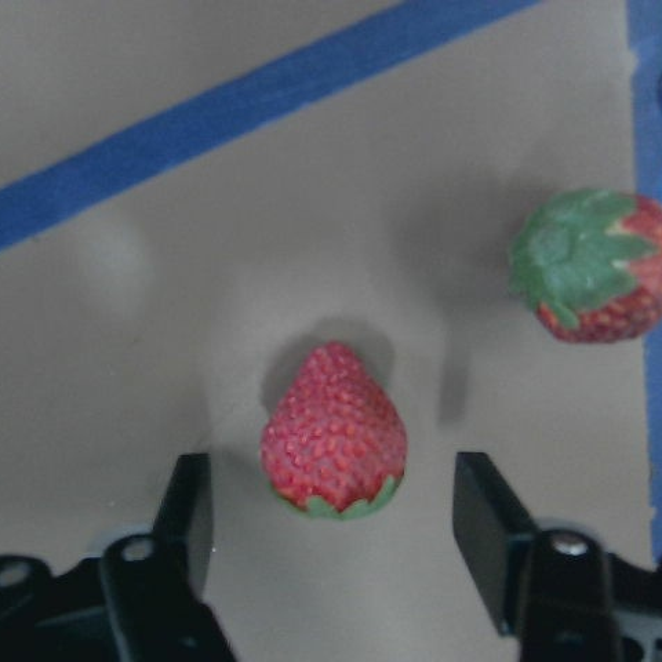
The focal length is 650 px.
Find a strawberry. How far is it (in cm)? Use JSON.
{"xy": [600, 255], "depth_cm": 11.9}
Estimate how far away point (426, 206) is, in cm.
13.3
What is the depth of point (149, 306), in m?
0.13
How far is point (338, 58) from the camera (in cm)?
11.4
